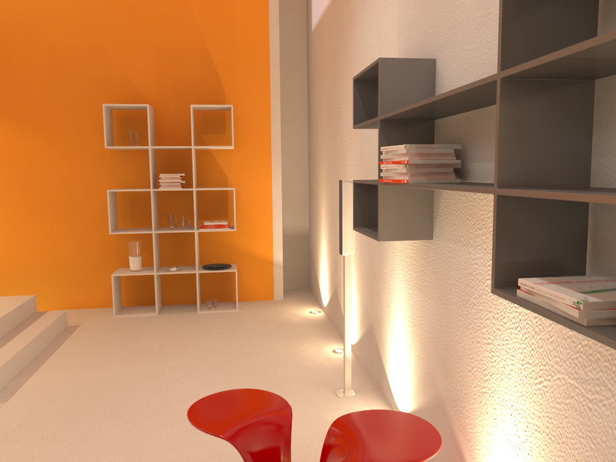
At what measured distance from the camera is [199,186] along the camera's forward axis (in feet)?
18.0

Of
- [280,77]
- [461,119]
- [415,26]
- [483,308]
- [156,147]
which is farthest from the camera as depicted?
[280,77]

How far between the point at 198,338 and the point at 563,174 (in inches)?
142

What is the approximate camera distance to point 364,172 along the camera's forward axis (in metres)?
3.56

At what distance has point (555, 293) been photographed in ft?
3.57

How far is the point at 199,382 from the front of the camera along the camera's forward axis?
3.49 meters

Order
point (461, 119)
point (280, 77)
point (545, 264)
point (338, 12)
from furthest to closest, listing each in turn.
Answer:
point (280, 77), point (338, 12), point (461, 119), point (545, 264)

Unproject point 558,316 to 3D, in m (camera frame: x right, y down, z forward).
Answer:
(0.51, 0.17, 1.08)

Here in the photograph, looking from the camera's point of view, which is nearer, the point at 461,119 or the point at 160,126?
the point at 461,119

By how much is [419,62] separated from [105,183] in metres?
3.94

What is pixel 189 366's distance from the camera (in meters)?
3.79

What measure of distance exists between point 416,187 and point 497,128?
579 millimetres

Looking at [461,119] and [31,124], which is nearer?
[461,119]

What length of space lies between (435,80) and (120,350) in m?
3.14

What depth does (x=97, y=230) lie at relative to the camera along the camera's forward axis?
5.37 m

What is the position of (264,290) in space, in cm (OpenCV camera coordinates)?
(-47, 64, 569)

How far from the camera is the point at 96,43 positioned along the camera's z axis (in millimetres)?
5181

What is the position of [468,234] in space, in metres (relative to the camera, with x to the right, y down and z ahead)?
(0.61, 0.01, 2.03)

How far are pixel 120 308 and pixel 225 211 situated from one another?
1431 millimetres

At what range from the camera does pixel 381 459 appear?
1706 mm

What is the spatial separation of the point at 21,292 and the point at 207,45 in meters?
3.08

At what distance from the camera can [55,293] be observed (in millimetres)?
5373
